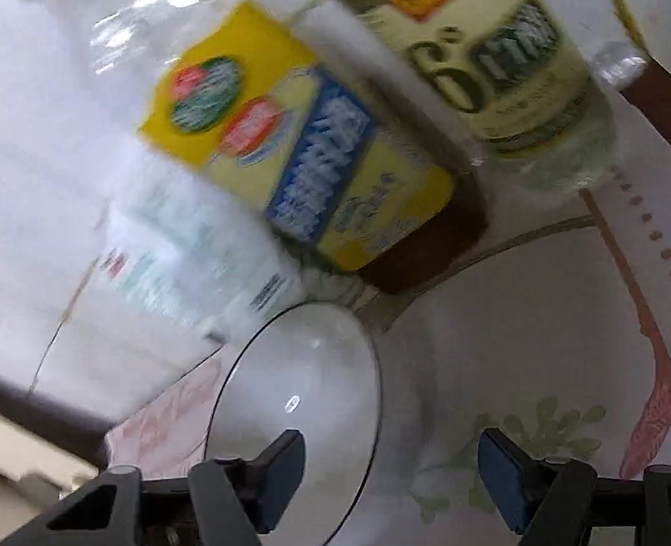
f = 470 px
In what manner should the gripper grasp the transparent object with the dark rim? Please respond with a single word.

Gently

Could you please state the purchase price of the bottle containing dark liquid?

The price of that bottle cannot be determined from the photo.

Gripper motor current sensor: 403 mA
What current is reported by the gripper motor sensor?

403 mA

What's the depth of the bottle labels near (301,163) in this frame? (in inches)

8.0 inches

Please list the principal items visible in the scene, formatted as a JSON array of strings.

["bottle of dark liquid with a yellow and blue label", "clear bottle with a pale green label", "white plastic packet", "round transparent object with a dark rim", "patterned table covering", "tiled wall", "gripper fingers"]

